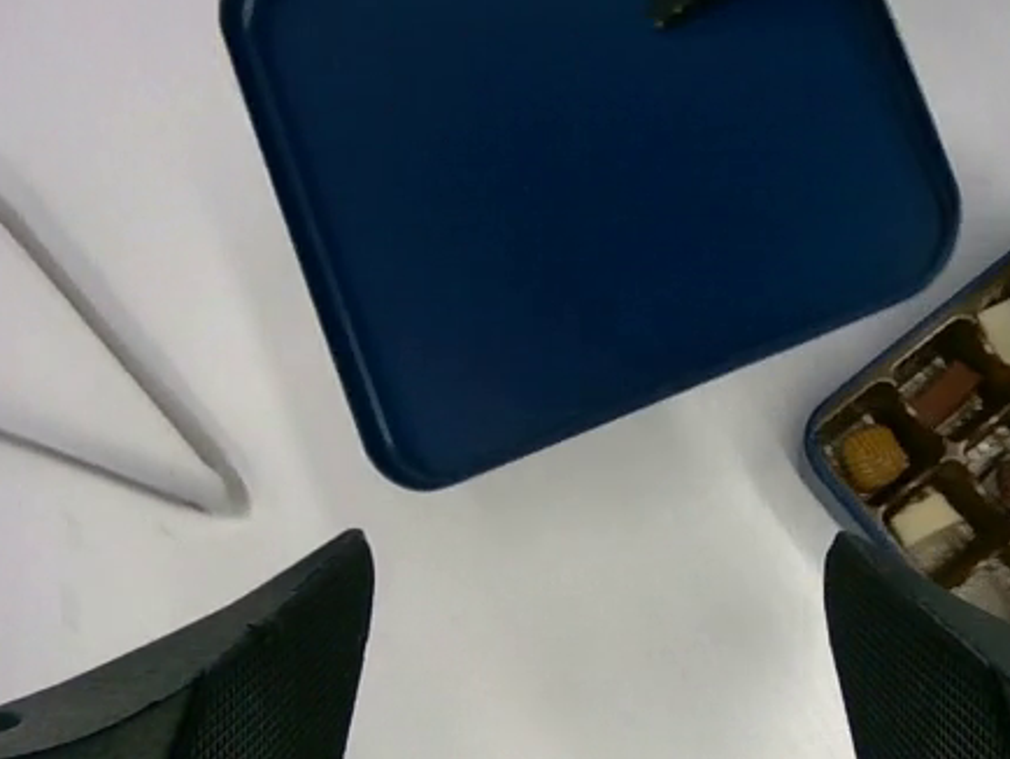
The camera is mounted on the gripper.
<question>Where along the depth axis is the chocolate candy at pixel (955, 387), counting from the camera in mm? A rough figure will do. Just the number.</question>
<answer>402</answer>
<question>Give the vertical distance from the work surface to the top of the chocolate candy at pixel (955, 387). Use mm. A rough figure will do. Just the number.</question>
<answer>27</answer>
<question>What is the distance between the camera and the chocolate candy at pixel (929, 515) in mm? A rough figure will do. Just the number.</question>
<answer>391</answer>
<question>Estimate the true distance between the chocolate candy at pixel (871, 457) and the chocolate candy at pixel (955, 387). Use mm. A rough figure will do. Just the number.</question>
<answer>48</answer>
